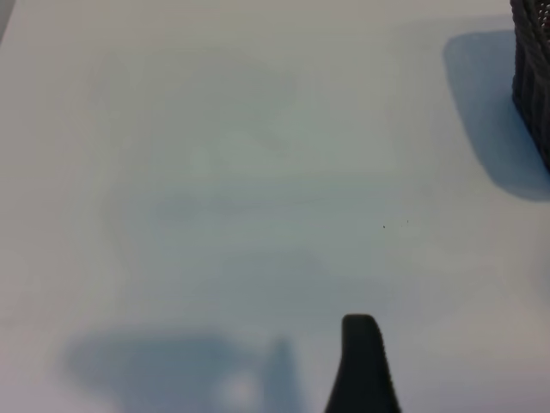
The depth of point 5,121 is 16.0 in.
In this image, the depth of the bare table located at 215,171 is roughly 14.8 in.
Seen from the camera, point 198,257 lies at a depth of 13.1 in.
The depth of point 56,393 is 11.2 in.
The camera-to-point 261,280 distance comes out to 12.7 in.
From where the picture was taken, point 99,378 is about 11.4 in away.
